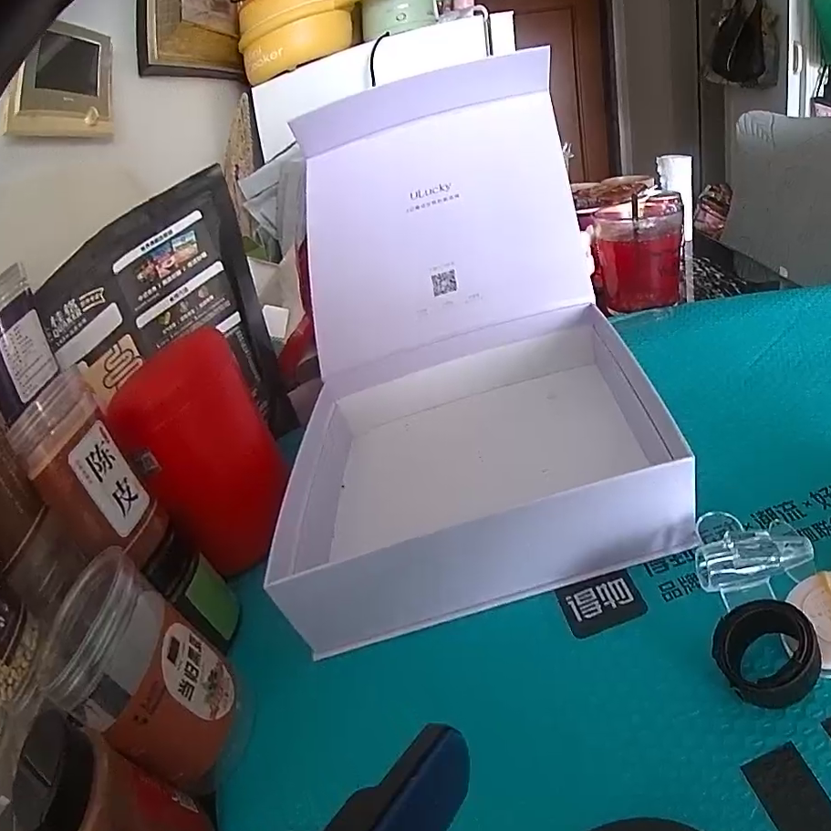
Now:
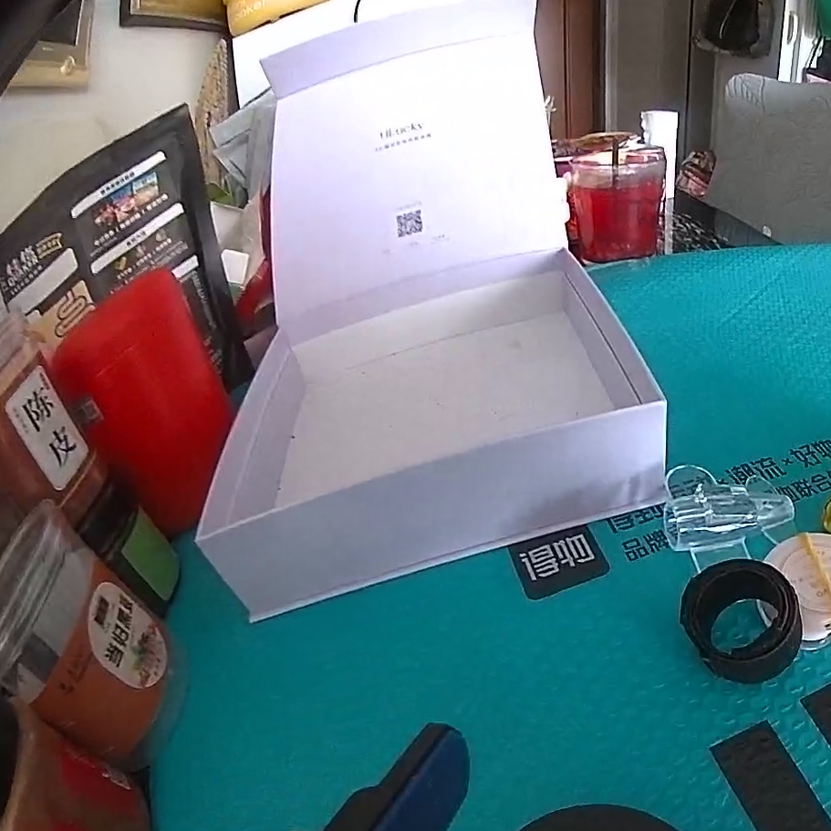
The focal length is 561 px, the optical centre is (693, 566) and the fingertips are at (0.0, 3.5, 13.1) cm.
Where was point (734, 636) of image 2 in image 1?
[761, 667]
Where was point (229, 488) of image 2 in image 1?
[289, 538]
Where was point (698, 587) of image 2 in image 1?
[727, 625]
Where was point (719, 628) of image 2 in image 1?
[747, 660]
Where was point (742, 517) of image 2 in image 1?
[766, 559]
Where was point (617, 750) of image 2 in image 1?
[657, 770]
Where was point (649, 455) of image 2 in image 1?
[680, 506]
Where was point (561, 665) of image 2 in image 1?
[605, 697]
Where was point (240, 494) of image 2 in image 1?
[300, 543]
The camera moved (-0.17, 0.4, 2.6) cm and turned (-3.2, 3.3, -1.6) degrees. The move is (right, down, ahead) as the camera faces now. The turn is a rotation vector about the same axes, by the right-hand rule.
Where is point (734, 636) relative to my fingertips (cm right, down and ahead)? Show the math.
In image 1: (761, 667)
Lens distortion: small
Corrected for the turn = (761, 667) rotated by (3.2, -3.3, 1.6) degrees = (726, 636)
Parallax in x = 726 − 734 = -8 px, too small to triangulate
Depth by eye ≈ 22.1 cm
Right of the camera = (x − centre x) × depth / focal length = (734 − 693) × 22.1 / 561 = 1.6 cm
Down from the camera = (y − centre y) × depth / focal length = (636 − 566) × 22.1 / 561 = 2.8 cm
Offset = (right, down, depth) − fingertips = (1.6, 2.8, 22.1) − (0.0, 3.5, 13.1) = (1.6, -0.7, 9.0) cm
Would closing now pinch that exact spot? no
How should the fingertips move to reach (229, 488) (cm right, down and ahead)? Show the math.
In image 1: (289, 538)
Lens distortion: too large to triangulate
Depth by eye ≈ 20.3 cm
Right of the camera ≈ -22.8 cm
Down from the camera ≈ -3.8 cm
Offset = (right, down, depth) − fingertips = (-22.8, -3.8, 20.3) − (0.0, 3.5, 13.1) = (-22.8, -7.3, 7.2) cm
Would closing now pinch that exact spot? no
